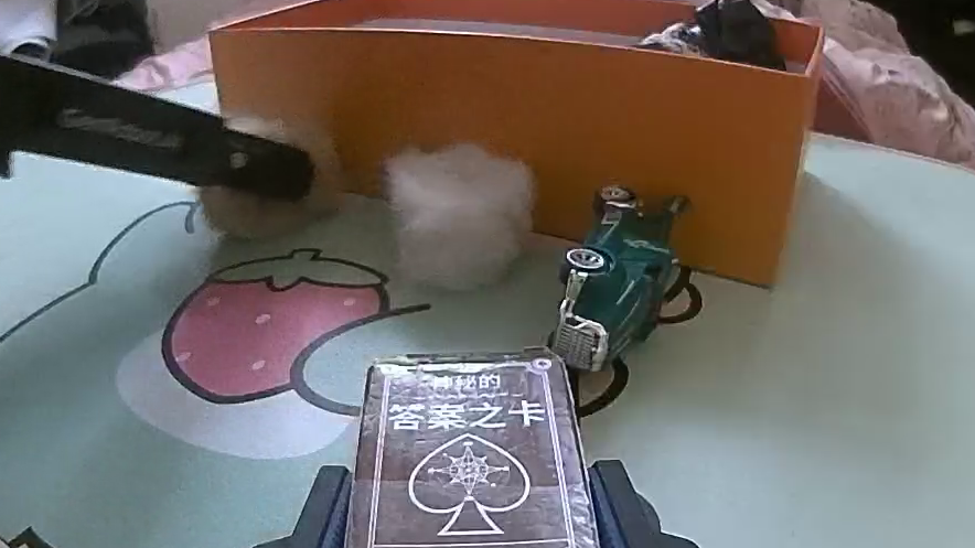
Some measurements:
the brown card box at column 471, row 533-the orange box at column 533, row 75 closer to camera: the brown card box
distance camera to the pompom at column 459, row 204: 20 cm
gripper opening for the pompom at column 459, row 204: 4 cm
